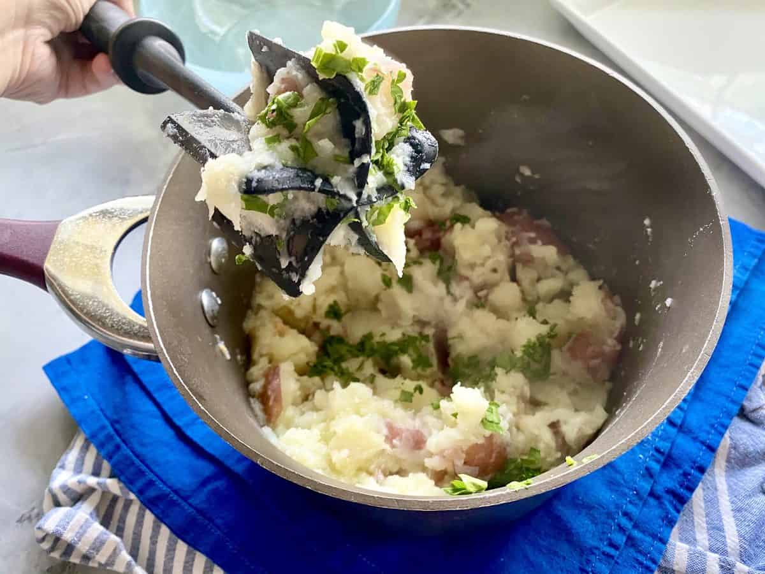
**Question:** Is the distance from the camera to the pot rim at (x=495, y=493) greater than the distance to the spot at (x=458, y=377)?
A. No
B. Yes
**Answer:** A. No

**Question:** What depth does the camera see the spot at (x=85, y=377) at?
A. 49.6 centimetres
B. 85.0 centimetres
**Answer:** A. 49.6 centimetres

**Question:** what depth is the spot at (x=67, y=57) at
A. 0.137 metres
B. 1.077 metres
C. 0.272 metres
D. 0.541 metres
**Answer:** D. 0.541 metres

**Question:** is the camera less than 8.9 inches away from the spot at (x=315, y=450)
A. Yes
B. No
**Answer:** B. No

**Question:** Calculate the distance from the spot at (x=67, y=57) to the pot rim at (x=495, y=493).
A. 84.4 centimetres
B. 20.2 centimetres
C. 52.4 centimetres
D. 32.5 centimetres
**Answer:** D. 32.5 centimetres

